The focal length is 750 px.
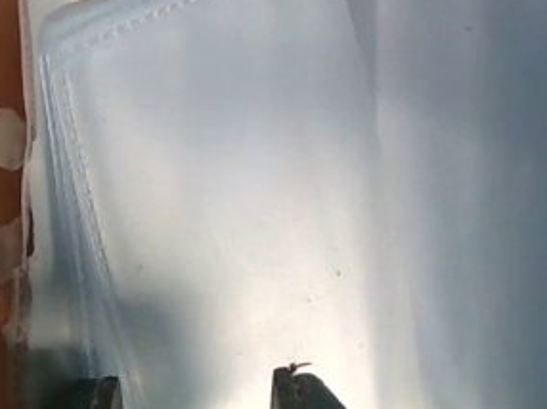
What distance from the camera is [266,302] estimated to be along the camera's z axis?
0.373 feet

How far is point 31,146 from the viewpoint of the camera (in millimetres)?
77

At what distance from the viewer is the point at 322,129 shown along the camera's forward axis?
11.9 centimetres

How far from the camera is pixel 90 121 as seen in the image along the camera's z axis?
81 millimetres

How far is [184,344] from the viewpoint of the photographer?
9.9 centimetres

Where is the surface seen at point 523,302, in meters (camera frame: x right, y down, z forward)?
(0.043, 0.017, 0.138)

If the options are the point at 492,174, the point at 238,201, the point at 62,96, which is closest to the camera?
the point at 62,96

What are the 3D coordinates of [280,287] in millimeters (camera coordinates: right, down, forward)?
(1, 12, 116)

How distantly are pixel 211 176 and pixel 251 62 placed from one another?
0.055ft

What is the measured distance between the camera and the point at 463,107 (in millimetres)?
127

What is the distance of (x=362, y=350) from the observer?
0.467 ft

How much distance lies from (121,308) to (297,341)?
0.135 ft

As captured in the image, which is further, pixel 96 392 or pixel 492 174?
pixel 492 174

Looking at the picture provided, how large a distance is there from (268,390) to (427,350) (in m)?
0.049

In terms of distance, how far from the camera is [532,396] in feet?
0.479

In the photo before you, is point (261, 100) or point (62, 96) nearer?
point (62, 96)

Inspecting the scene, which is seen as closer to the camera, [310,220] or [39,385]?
[39,385]

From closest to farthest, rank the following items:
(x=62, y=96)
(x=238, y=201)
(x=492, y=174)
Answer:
(x=62, y=96), (x=238, y=201), (x=492, y=174)

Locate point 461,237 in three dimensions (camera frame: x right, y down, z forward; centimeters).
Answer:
(3.3, 0.6, 13.9)

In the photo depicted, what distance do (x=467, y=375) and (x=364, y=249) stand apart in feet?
0.119

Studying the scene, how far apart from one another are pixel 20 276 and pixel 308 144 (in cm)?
5.2

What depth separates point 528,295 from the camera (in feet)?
0.448
